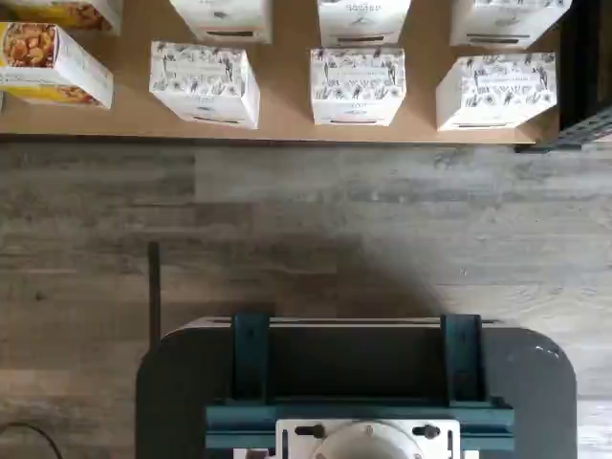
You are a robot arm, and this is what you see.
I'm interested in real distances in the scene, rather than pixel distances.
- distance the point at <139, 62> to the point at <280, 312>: 48 centimeters
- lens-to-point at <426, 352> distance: 66 centimeters
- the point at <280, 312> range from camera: 100 centimeters
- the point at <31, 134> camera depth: 95 centimeters
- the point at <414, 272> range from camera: 100 centimeters
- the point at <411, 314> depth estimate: 100 centimeters
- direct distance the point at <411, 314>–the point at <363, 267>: 12 centimeters
